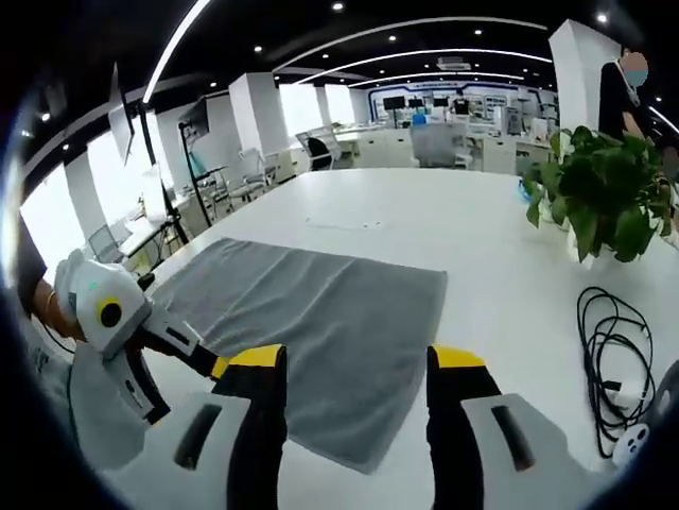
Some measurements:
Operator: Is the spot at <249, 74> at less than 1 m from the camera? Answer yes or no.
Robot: no
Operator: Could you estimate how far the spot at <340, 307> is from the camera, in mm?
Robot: 352 mm, roughly.
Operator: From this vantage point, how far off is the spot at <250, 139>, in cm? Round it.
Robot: 392 cm or so.
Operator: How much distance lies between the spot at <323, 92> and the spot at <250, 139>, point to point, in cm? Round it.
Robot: About 310 cm.
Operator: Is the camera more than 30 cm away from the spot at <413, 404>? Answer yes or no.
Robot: no
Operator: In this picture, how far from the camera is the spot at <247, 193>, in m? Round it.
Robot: Its depth is about 2.96 m.
